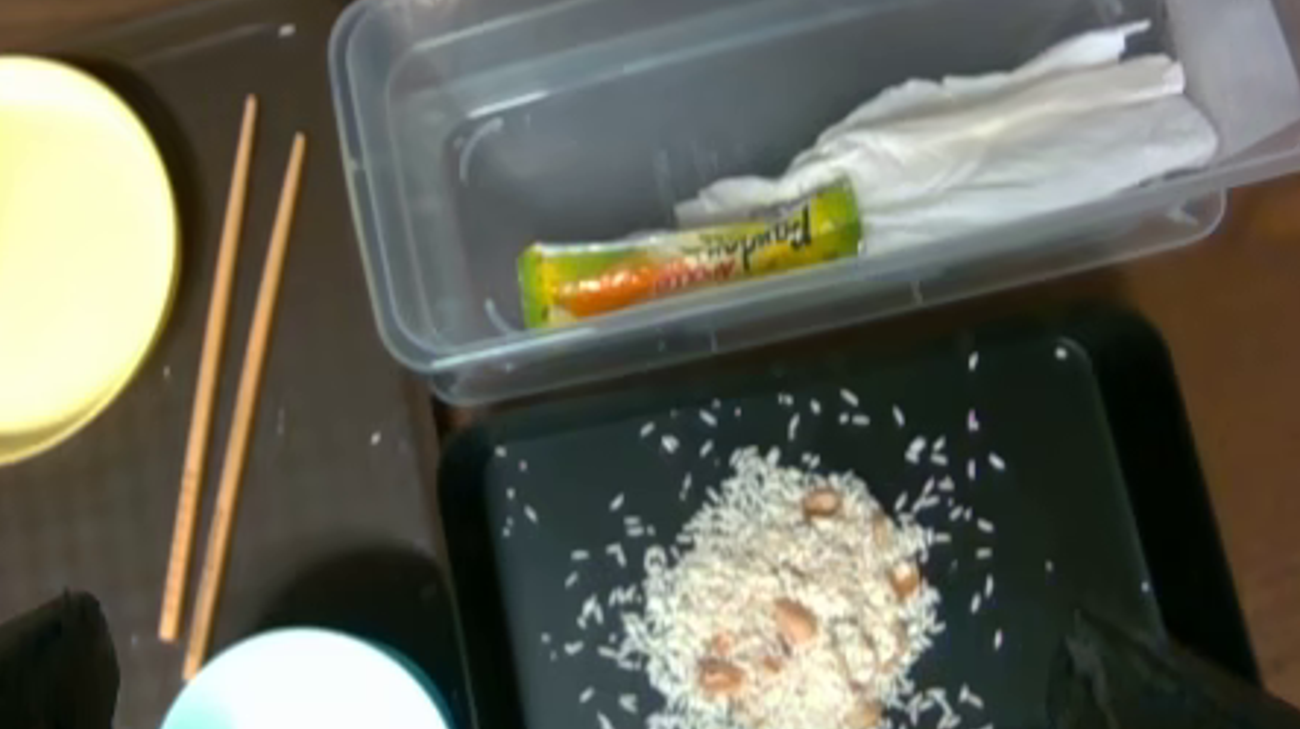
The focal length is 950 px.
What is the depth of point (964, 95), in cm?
36.7
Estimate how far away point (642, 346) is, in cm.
38.9
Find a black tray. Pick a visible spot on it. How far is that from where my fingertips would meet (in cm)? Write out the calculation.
Where the fingertips would meet: pixel (566, 684), depth ≈ 9.5 cm
Black tray: pixel (1093, 505), depth ≈ 36.1 cm
Forward = object depth − fingertip depth = 36.1 − 9.5 = 26.6 cm
Right of the fingertips ≈ 20.1 cm
Down from the fingertips ≈ 3.0 cm
Straight-line distance = √(forward² + right² + down²) = √(26.6² + 20.1² + 3.0²) = 33.5 cm
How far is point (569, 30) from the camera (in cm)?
37.3
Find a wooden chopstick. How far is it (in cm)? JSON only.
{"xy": [294, 168], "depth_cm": 42.3}
